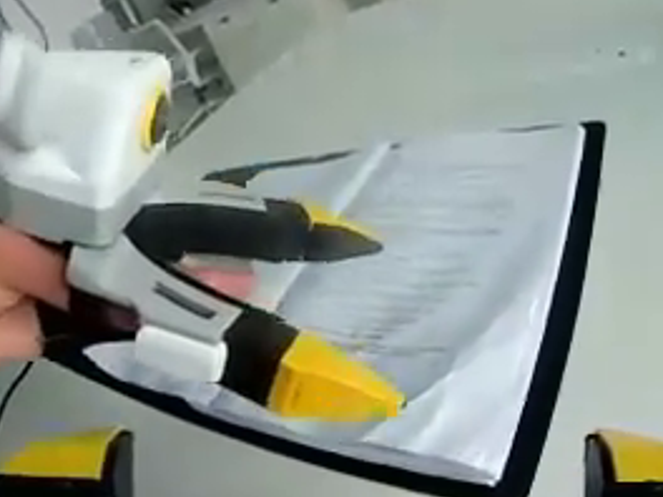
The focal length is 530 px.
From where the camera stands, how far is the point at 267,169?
60.7 centimetres

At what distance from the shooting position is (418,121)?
21.10 inches

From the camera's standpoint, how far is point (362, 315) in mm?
326

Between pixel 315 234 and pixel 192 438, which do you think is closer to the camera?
pixel 315 234

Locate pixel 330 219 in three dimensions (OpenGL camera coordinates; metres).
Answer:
(-0.001, 0.015, -0.280)

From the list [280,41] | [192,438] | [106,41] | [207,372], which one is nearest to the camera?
[207,372]

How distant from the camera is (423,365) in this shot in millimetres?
270

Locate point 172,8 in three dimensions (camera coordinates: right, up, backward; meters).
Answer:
(-1.531, 2.248, -4.502)

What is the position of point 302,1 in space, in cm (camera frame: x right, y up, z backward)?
(-16.0, 130.5, -259.2)

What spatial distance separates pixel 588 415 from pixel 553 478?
0.115 ft

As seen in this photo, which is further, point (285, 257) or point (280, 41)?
point (280, 41)

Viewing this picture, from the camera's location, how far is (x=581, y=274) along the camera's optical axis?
0.283 metres

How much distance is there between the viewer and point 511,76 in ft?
1.739

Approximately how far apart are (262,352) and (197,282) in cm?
4.1

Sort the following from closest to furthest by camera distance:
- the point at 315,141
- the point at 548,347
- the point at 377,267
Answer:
the point at 548,347, the point at 377,267, the point at 315,141

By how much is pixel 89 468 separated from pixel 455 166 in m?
0.383

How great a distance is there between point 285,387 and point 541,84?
433 millimetres

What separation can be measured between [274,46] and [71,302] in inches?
111.04

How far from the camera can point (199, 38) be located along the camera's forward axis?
315.3cm

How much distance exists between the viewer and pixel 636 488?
65 mm

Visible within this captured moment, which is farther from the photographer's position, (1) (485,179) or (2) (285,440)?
(1) (485,179)

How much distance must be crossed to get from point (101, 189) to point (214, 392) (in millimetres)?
195

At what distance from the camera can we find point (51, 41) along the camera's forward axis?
380.7 centimetres
